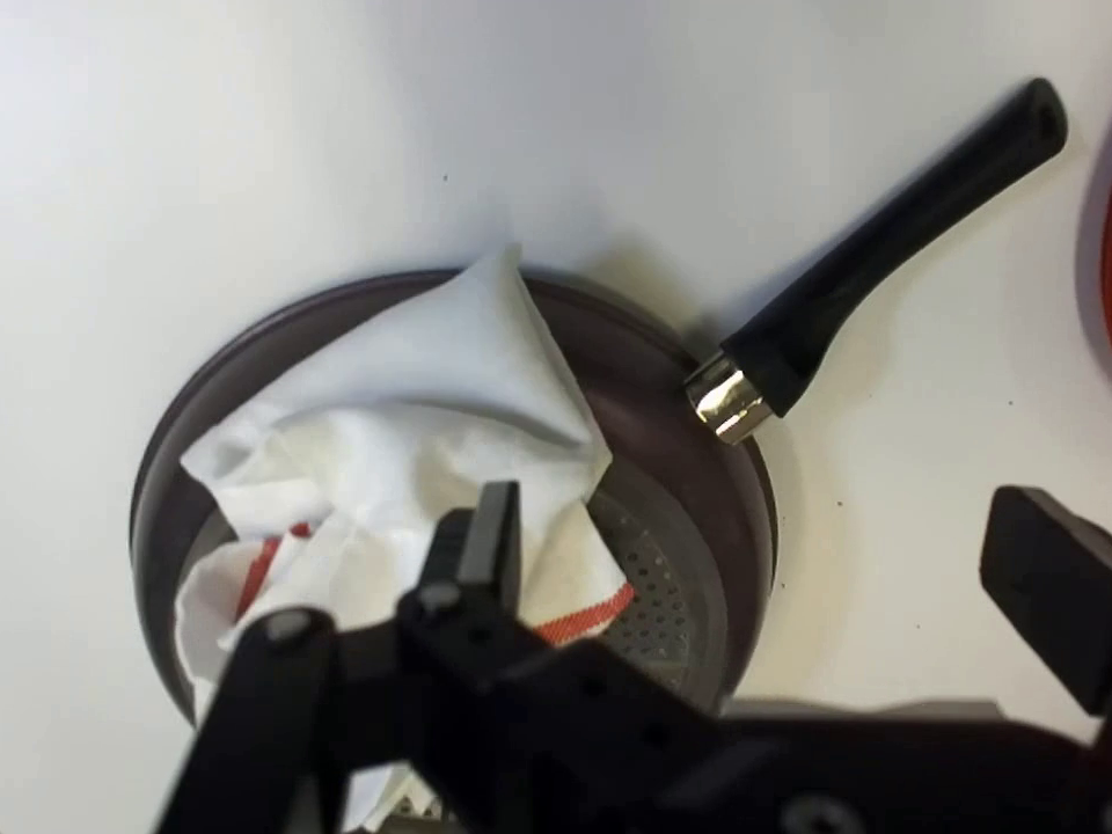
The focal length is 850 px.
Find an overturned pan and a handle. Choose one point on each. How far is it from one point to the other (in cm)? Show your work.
Overturned pan: pixel (657, 452), depth: about 33.7 cm
Handle: pixel (890, 236), depth: about 35.0 cm
Difference across the image: about 13.1 cm
Depth difference = 35.0 - 33.7 = 1.3 cm
Distance = sqrt(difference across the image^2 + depth difference^2) = sqrt(13.1^2 + 1.3^2) = 13.2 cm
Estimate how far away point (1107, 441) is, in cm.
43.9
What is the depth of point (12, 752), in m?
0.44
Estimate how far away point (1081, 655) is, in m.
0.13
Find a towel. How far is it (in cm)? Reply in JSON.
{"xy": [425, 452], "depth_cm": 28.2}
